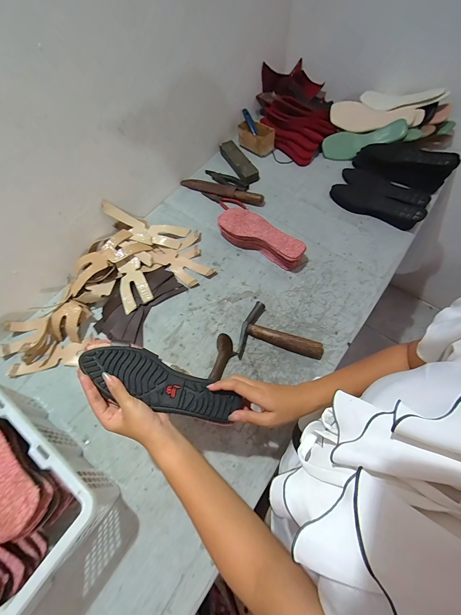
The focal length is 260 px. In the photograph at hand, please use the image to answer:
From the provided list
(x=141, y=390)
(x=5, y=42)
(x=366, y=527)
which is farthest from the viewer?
(x=5, y=42)

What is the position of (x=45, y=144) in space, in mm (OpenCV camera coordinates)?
(-369, -325, 524)

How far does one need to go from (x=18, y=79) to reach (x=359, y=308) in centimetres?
80.0

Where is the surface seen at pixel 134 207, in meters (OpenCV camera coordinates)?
(-0.281, -0.295, 0.770)

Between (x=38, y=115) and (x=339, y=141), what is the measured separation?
0.82m

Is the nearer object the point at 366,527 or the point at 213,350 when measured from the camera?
the point at 366,527

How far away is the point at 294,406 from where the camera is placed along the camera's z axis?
14.48 inches

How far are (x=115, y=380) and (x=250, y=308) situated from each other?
36.5cm

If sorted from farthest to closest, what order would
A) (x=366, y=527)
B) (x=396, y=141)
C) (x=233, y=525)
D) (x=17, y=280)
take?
(x=396, y=141) → (x=17, y=280) → (x=233, y=525) → (x=366, y=527)

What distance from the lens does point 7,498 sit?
13.36 inches

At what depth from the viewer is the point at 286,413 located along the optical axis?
364 mm

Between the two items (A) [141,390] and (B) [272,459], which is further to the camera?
(B) [272,459]

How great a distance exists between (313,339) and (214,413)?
322 millimetres

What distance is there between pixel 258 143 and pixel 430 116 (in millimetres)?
520

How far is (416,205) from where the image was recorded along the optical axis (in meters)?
0.73

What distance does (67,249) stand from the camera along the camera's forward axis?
2.186 ft

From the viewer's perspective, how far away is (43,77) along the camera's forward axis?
0.46 meters

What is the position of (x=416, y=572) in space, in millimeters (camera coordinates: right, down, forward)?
(107, 153, 151)

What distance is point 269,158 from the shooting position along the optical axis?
89.9 cm

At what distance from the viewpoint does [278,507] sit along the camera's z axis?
276 mm

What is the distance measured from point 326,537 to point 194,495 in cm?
17.4

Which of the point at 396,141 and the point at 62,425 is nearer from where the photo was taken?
the point at 62,425

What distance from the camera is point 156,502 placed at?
1.585ft
